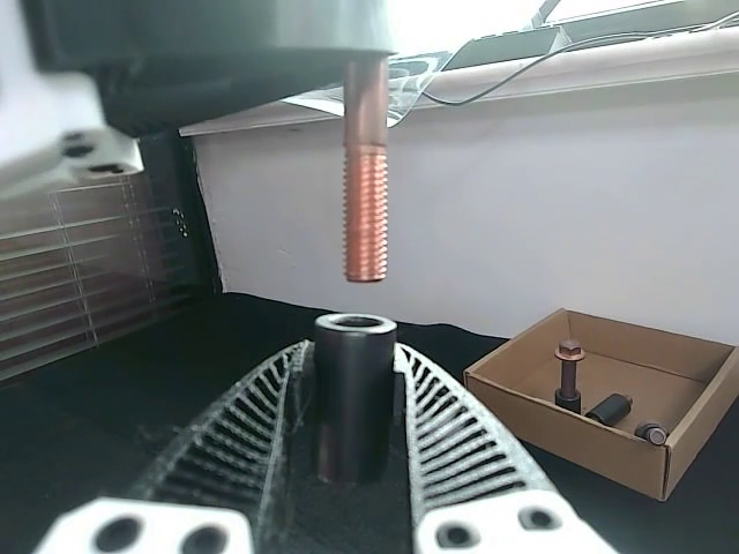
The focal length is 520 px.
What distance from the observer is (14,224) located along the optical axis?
691 millimetres

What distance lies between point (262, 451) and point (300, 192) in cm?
69.9

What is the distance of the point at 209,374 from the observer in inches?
23.94

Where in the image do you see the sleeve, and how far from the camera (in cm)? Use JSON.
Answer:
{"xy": [356, 404], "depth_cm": 12.6}

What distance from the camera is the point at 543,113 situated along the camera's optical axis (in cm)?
54.6

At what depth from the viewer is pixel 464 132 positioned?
0.601 metres

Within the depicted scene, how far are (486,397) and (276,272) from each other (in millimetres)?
505

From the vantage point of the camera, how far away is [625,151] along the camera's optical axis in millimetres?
513

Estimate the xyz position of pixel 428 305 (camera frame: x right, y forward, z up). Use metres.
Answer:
(0.063, 0.700, -0.038)

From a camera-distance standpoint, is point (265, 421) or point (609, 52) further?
point (609, 52)

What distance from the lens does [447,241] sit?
65.4 cm

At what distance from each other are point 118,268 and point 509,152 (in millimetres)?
603

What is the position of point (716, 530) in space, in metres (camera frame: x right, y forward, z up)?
(0.201, 0.311, -0.152)

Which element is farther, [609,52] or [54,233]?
[54,233]

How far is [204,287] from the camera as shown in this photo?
3.042 ft

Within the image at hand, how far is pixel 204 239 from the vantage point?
92.0cm

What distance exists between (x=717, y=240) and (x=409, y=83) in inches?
13.31

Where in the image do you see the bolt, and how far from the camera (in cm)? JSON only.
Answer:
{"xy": [366, 173], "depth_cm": 12.3}
